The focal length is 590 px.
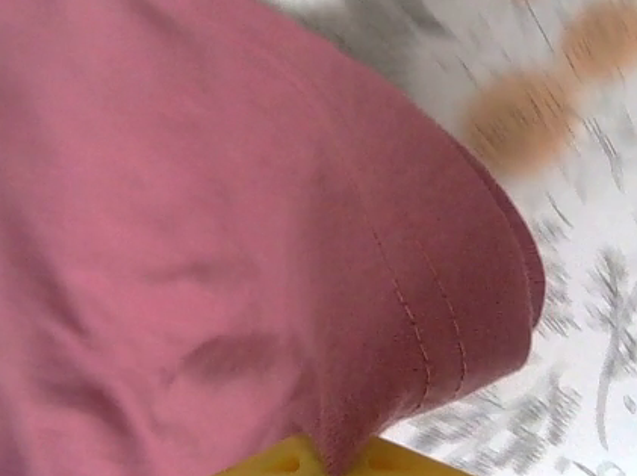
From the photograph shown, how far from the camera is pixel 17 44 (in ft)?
1.12

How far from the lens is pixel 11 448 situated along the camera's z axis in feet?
1.01

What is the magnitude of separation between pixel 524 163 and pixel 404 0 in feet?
0.28

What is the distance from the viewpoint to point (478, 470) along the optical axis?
208 mm

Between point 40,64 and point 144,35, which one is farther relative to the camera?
point 40,64

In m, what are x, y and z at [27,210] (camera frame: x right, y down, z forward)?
(-0.156, -0.015, 0.316)

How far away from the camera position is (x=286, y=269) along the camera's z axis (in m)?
0.24

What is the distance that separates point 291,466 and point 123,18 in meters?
0.28

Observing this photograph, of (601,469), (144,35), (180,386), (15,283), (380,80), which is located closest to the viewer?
(601,469)

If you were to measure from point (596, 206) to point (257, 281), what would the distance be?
0.13 meters

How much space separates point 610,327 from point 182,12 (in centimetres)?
23.2

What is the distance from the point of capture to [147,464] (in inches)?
10.51

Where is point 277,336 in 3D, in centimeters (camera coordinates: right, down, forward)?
(-1.6, 3.9, 23.7)

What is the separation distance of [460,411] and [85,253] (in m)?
0.20

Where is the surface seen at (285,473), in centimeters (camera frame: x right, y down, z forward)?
(-0.4, 3.1, 7.8)

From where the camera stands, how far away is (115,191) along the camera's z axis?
289 millimetres

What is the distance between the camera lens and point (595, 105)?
0.20 m

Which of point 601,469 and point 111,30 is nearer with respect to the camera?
point 601,469

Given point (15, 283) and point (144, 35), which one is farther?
point (15, 283)

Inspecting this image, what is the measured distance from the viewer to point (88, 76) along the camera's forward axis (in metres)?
0.31

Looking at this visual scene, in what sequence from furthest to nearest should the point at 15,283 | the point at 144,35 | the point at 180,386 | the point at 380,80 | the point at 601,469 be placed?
the point at 15,283 → the point at 144,35 → the point at 180,386 → the point at 380,80 → the point at 601,469

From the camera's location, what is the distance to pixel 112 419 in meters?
0.28

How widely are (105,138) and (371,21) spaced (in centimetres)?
14.4
